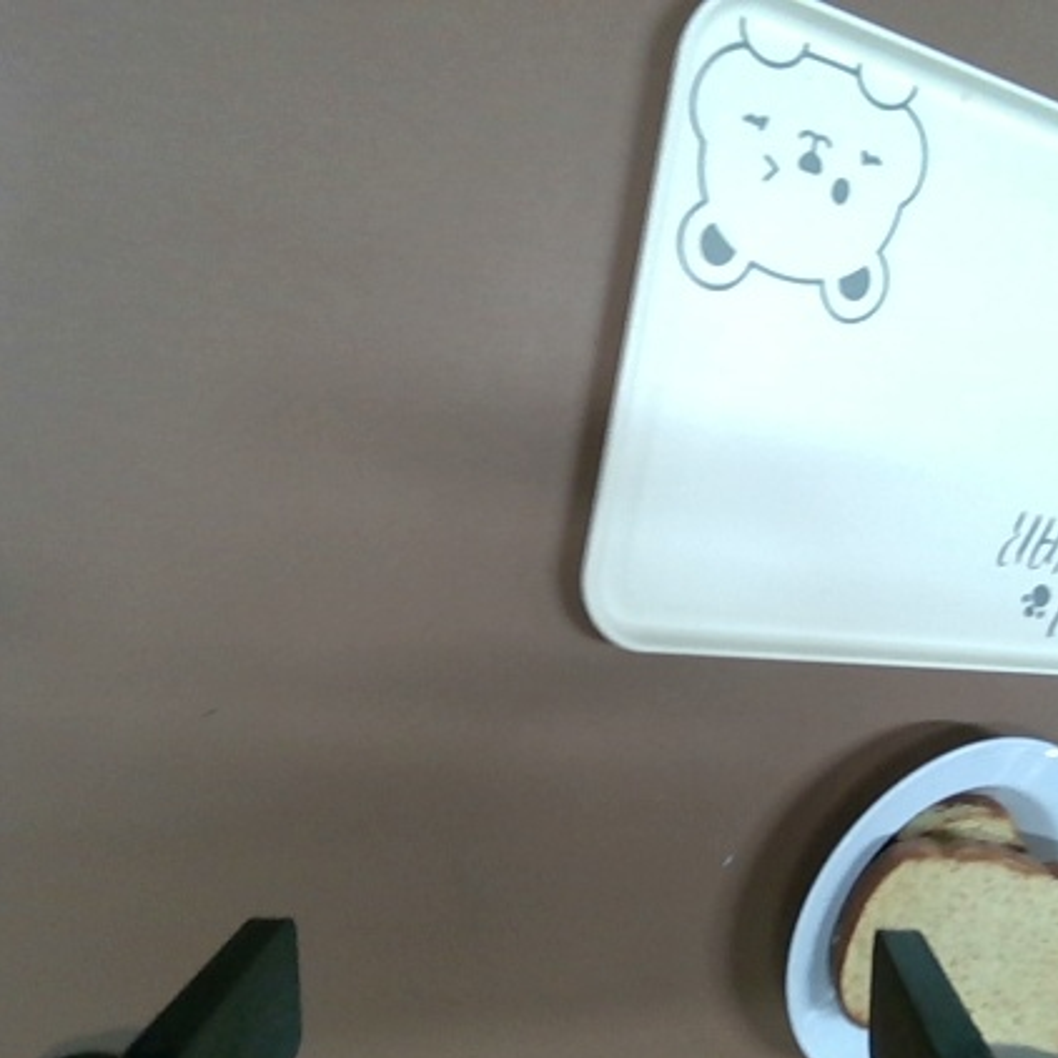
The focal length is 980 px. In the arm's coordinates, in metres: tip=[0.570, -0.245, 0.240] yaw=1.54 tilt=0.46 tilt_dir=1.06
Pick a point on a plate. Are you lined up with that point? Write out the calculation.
Plate: pixel (1036, 778)
Going straight down, the gripper lands at: (363, 608)
Error right in the image ≈ 0.335 m
Error up in the image ≈ -0.136 m
Image right, in the arm's axes = (cos(yaw), sin(yaw)) = (cos(1.54), sin(1.54)) = (0.031, 1.000)
Image up, in the arm's axes = (-sin(yaw), cos(yaw)) = (-1.000, 0.031)
Move = error right * image right + error up * image up = 0.335 * (0.031, 1.000) + (-0.136) * (-1.000, 0.031) = (0.146, 0.331) m
Goal = tip + move = (0.570, -0.245) + (0.146, 0.331) = (0.716, 0.086) m
Distance to move = sqrt(0.146^2 + 0.331^2) = 0.362 m
Lined up (within 0.02 m)? 0.362 >= 0.02, so no
